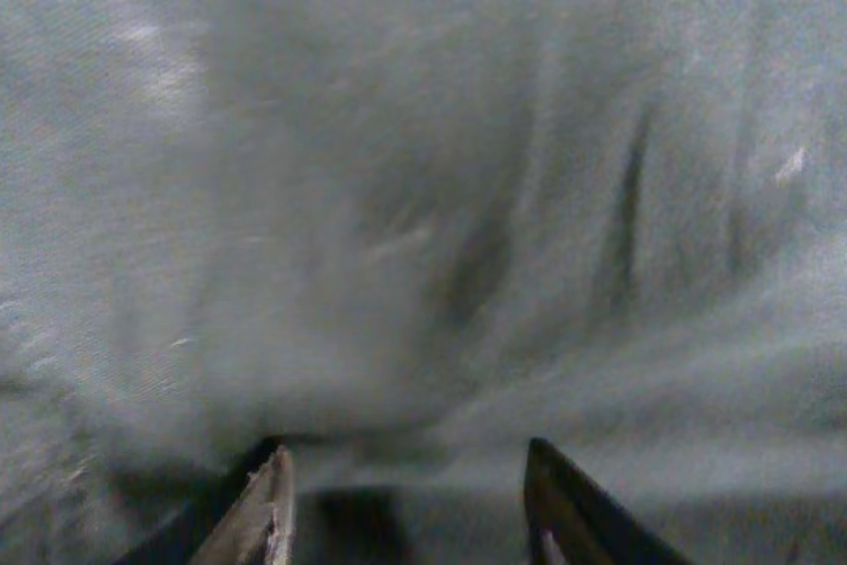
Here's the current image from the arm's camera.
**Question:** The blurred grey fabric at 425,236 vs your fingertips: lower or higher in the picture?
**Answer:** higher

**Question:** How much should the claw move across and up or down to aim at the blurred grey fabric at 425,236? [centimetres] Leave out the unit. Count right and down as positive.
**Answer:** (+0.4, -3.8)

